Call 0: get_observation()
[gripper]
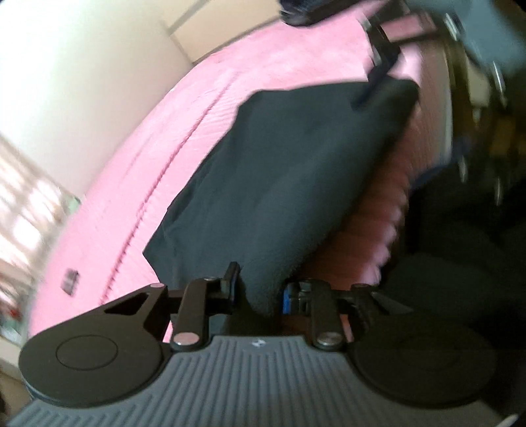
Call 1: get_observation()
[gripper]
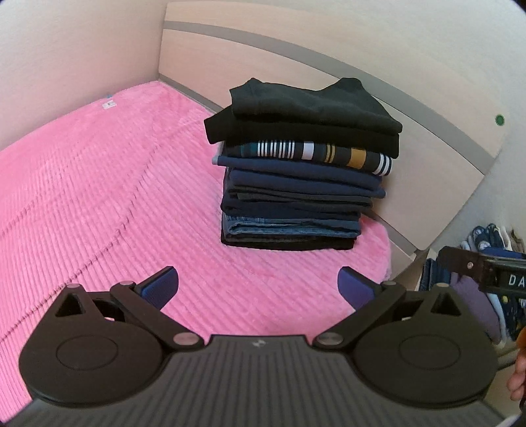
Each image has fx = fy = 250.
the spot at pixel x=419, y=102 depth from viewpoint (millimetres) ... 468
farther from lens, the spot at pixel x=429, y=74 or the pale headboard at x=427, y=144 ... pale headboard at x=427, y=144
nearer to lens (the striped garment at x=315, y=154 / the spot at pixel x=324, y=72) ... striped garment at x=315, y=154
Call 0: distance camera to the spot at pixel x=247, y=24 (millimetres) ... 1097
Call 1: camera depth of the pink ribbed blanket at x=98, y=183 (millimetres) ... 686
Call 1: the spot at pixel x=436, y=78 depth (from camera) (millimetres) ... 406
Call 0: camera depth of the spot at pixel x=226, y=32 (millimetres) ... 1209
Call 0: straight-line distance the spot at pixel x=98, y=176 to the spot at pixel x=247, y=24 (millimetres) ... 1251
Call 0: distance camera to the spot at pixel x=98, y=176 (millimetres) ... 1238
